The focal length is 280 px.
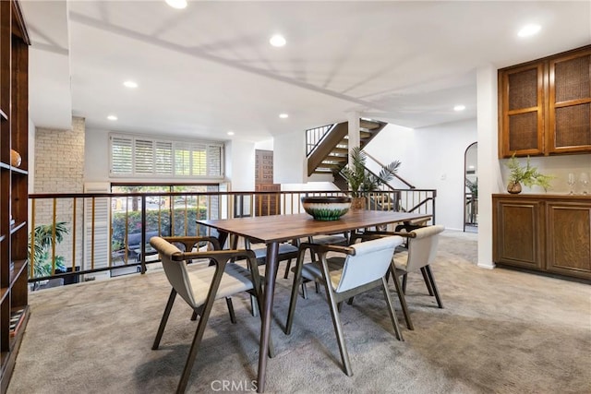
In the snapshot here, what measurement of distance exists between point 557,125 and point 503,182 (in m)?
0.79

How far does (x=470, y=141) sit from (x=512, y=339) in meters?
5.07

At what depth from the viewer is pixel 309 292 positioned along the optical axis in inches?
99.9

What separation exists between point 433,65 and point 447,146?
349cm

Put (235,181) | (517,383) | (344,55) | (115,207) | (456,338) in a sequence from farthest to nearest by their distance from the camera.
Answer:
(235,181), (115,207), (344,55), (456,338), (517,383)

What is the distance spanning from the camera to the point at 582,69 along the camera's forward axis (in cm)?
284

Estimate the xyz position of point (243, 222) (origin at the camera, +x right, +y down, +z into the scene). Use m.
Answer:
(-0.39, 0.19, 2.10)

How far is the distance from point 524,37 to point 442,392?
10.2 feet

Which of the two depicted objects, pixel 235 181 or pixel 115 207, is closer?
pixel 115 207

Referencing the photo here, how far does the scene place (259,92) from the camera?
412 cm

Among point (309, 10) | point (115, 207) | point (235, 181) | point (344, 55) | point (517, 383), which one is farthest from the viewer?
point (235, 181)

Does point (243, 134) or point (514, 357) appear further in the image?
point (243, 134)

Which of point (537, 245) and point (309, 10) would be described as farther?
point (537, 245)

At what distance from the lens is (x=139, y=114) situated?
5289mm

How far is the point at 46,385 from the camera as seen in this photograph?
135 cm

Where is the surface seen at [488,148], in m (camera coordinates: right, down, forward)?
(2.25, -0.57, 3.30)

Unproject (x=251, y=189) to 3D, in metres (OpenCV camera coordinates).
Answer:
(-1.26, -0.21, 8.13)

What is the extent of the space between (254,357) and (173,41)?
2795 mm

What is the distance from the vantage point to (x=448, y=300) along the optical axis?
236 cm

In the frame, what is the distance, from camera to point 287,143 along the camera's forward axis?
7.36m

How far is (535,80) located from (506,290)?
2.31 m

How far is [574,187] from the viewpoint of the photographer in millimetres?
3160

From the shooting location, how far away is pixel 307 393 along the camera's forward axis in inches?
51.1
